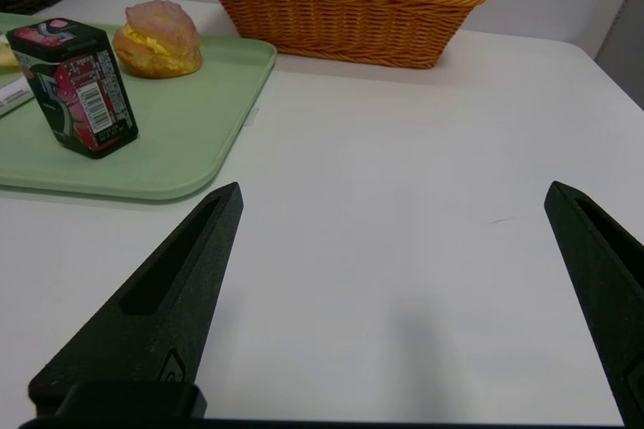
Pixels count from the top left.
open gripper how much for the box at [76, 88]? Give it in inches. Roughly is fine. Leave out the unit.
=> 2
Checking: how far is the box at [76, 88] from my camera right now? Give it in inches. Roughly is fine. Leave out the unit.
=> 10
